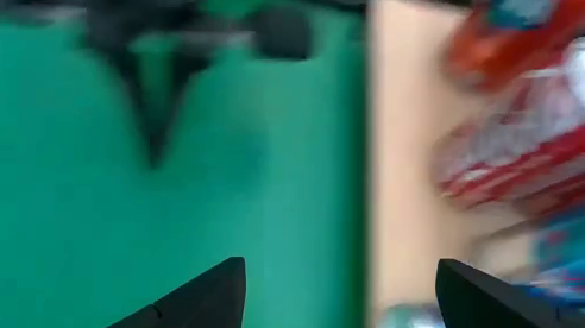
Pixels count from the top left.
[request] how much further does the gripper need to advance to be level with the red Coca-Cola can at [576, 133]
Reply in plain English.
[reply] The approach-axis offset between the TCP and the red Coca-Cola can at [576, 133] is 10.1 centimeters.
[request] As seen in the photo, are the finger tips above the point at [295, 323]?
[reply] Yes.
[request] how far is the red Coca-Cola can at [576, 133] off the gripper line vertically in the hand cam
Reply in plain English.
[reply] Aligning the fingers with the red Coca-Cola can at [576, 133], as seen in the wrist camera, takes a vertical move of 2.3 centimeters up.
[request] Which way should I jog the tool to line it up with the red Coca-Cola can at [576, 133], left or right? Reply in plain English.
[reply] To line up with the red Coca-Cola can at [576, 133], the gripper must shift right.
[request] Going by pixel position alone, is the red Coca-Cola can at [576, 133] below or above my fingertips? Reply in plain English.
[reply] The red Coca-Cola can at [576, 133] appears above the fingertips in the image.
